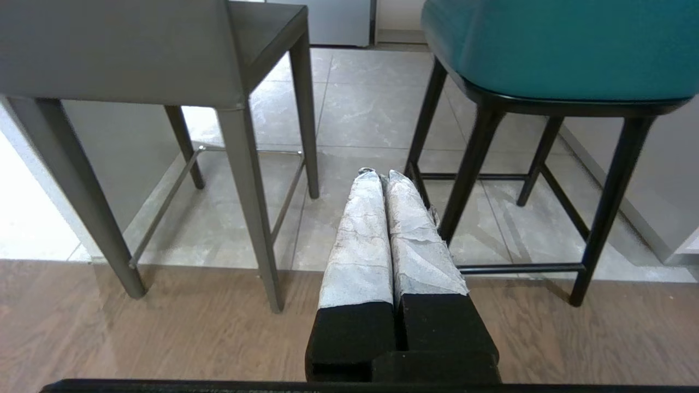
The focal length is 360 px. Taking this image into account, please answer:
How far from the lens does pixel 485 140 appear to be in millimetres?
599

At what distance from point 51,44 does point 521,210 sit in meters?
1.165

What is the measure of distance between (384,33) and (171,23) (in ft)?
6.684

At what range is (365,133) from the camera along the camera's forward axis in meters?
1.465

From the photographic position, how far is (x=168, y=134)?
1231mm

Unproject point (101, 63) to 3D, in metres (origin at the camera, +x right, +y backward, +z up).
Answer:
(-0.328, -0.462, 0.183)

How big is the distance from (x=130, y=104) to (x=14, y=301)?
573 mm

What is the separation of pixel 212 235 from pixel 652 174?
1.213 metres

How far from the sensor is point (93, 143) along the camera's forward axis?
0.883 meters

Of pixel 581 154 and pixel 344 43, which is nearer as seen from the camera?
pixel 581 154

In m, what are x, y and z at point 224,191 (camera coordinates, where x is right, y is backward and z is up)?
(-0.414, -1.158, 0.033)

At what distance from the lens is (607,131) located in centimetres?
111.2

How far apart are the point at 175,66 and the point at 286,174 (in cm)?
78.7

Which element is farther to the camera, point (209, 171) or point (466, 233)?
point (209, 171)

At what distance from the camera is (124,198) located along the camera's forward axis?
100.8 centimetres

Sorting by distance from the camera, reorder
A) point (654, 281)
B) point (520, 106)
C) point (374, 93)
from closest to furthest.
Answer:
point (520, 106) < point (654, 281) < point (374, 93)

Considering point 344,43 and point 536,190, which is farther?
point 344,43

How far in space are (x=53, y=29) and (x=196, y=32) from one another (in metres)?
0.186

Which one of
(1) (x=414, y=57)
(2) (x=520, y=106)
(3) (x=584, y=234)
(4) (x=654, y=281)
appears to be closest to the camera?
(2) (x=520, y=106)

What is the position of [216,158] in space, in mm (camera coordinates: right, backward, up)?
(-492, -1296, 160)

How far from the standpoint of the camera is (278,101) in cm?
165.4

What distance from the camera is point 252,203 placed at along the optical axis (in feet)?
2.016

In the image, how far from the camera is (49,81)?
19.30 inches
